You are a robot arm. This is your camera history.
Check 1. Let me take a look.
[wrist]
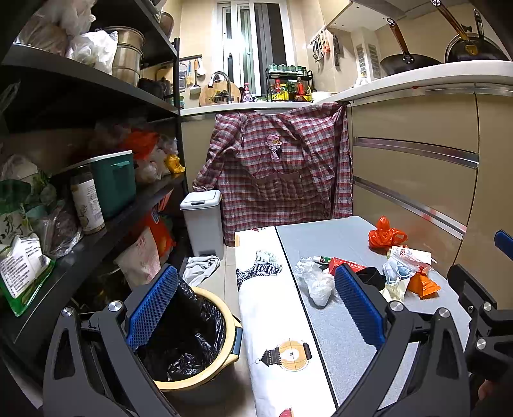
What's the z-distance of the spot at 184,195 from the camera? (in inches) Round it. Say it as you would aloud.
forty-three inches
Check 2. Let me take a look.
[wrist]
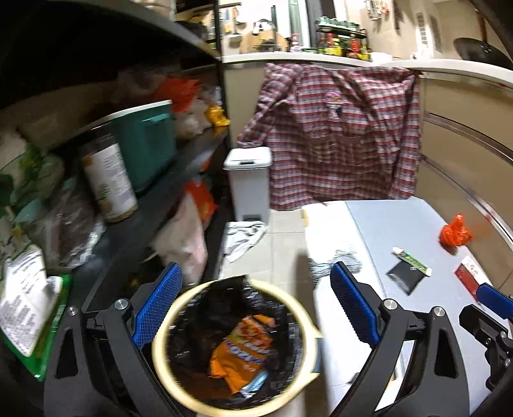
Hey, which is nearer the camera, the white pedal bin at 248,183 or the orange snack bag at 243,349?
the orange snack bag
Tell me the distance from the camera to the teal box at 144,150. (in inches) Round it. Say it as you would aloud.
twelve inches
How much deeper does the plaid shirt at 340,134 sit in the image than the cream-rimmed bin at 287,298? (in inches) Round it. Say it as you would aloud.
twenty inches
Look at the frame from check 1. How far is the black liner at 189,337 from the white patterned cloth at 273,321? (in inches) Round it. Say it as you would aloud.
nine inches
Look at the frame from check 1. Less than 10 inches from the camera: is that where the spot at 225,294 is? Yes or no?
no
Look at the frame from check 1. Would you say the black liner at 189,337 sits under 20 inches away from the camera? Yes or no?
yes
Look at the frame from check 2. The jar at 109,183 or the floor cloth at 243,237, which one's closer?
the jar
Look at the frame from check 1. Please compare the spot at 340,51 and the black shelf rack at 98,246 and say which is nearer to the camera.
the black shelf rack at 98,246
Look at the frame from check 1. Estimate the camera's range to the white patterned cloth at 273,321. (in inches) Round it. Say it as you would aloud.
thirteen inches
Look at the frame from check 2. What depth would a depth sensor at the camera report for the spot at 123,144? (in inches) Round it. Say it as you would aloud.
ten inches
